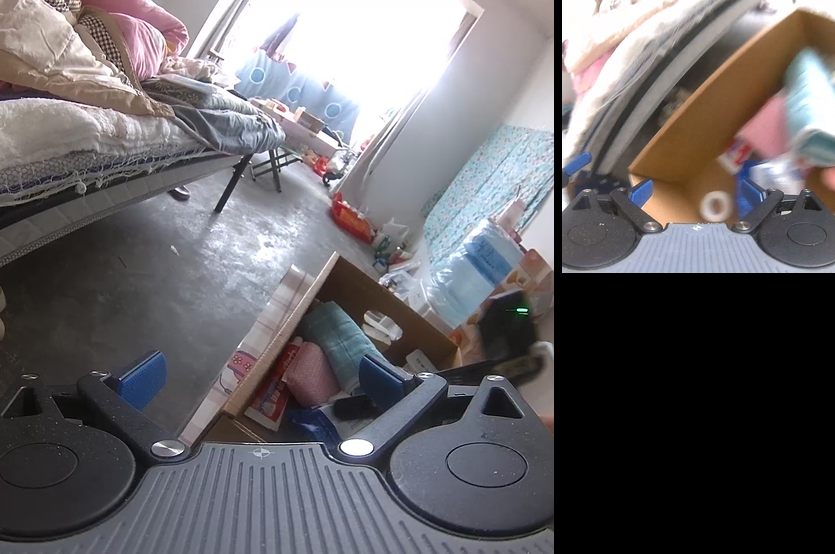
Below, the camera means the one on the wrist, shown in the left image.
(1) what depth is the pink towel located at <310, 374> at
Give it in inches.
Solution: about 13.8 inches
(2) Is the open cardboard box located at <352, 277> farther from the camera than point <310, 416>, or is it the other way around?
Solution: the open cardboard box located at <352, 277>
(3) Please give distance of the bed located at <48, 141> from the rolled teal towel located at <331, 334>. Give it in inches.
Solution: about 17.7 inches
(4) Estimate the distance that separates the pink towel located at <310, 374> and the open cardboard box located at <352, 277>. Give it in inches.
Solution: about 7.9 inches
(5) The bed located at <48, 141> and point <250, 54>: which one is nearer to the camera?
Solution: the bed located at <48, 141>
